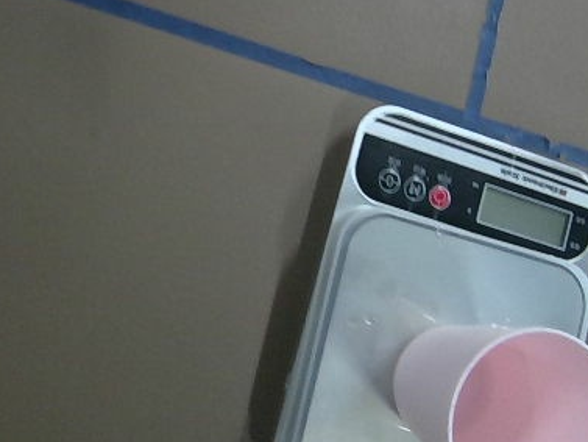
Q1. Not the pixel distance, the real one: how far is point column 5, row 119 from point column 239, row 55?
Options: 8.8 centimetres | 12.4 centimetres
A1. 12.4 centimetres

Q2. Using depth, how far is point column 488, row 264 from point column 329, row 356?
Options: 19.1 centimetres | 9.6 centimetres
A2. 9.6 centimetres

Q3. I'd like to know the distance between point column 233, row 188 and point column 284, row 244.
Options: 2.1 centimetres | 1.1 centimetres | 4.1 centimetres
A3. 4.1 centimetres

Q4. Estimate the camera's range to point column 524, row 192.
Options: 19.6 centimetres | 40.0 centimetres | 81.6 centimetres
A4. 40.0 centimetres

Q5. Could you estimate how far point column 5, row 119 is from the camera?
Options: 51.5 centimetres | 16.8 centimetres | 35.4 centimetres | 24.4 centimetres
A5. 35.4 centimetres

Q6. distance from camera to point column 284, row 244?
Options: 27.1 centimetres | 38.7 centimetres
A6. 38.7 centimetres

